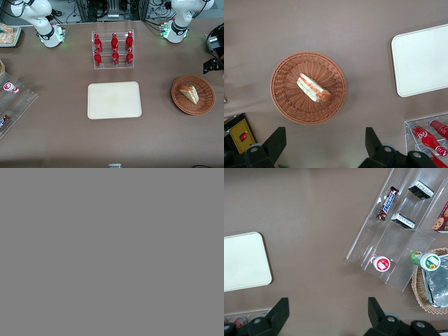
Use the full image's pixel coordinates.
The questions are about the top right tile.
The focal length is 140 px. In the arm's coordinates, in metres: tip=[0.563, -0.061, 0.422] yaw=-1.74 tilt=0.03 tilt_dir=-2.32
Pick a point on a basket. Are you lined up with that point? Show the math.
Basket: pixel (283, 101)
Spot straight below the gripper: (330, 80)
Offset right in the image ≈ -0.195 m
Offset up in the image ≈ -0.083 m
Image right, in the arm's axes = (cos(yaw), sin(yaw)) = (cos(-1.74), sin(-1.74)) = (-0.168, -0.986)
Image up, in the arm's axes = (-sin(yaw), cos(yaw)) = (0.986, -0.168)
Move = offset right × image right + offset up × image up = -0.195 × (-0.168, -0.986) + (-0.083) × (0.986, -0.168) = (-0.049, 0.206) m
Goal = tip + move = (0.563, -0.061) + (-0.049, 0.206) = (0.514, 0.145) m
Length of the move = √((-0.049)² + 0.206²) = 0.212 m
Lined up (within 0.02 m)? 0.212 ≥ 0.02, so no
